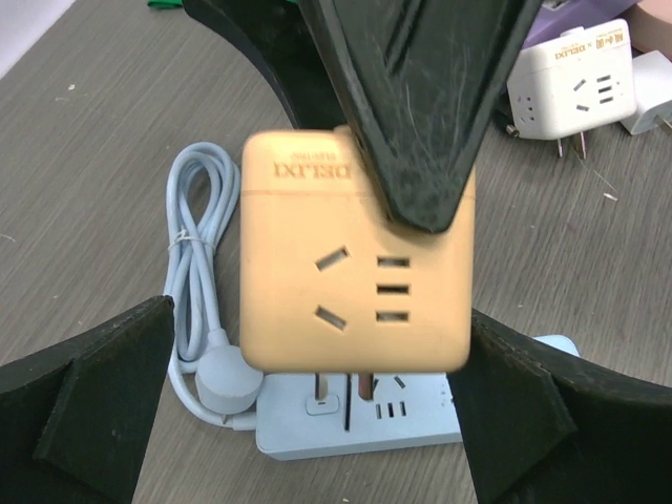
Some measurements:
The surface at [271, 226] has a depth from the camera of 0.102 m.
The surface at [259, 112] sits 0.395 m from the camera.
Between the surface at [72, 41] and the surface at [663, 402], the greater distance from the camera belongs to the surface at [72, 41].
Looking through the camera, the surface at [555, 188] is about 0.315 m away.
The surface at [105, 54] has a depth from the camera of 0.478 m.
The surface at [249, 433] lies at roughly 0.273 m from the camera.
